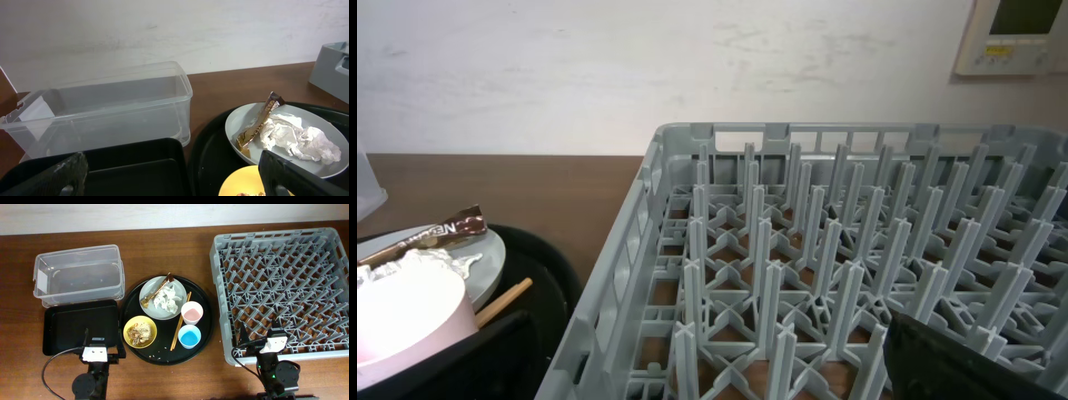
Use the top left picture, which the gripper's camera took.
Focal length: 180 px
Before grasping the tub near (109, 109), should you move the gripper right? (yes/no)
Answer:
No
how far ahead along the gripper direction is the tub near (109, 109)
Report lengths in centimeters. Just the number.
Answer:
17.3
